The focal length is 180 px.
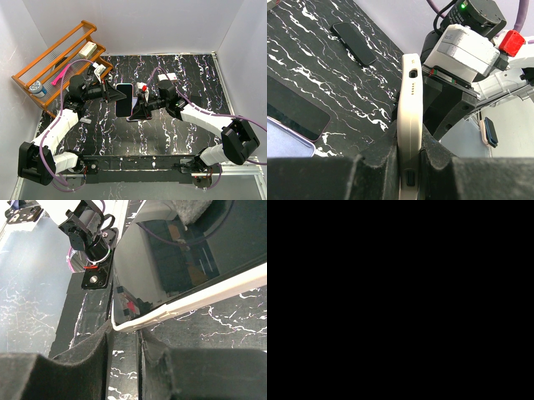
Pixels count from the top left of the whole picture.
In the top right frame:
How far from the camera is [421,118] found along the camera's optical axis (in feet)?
0.298

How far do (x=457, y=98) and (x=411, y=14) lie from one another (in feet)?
1.940

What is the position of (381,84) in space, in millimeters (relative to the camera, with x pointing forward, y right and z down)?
(569, -59, -47)

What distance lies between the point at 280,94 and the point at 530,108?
3.027 metres

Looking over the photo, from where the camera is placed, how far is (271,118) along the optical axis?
12.59 inches

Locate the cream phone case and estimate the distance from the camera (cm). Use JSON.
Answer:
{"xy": [410, 108], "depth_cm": 9.3}

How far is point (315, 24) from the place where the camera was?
1.621 ft

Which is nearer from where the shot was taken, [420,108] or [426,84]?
[420,108]

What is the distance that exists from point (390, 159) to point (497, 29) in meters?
0.219

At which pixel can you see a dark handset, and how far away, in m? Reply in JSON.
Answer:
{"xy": [284, 106], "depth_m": 0.344}

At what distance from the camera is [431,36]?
272 millimetres

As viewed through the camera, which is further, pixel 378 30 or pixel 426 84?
pixel 378 30

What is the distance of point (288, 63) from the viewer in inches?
15.56

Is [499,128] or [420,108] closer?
[420,108]

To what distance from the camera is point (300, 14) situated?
0.477 m

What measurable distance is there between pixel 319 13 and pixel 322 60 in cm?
16.6

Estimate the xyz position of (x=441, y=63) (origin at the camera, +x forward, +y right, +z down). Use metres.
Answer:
(0.185, 0.043, -0.038)

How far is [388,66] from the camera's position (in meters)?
0.641

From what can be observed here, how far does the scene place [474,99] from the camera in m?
0.193
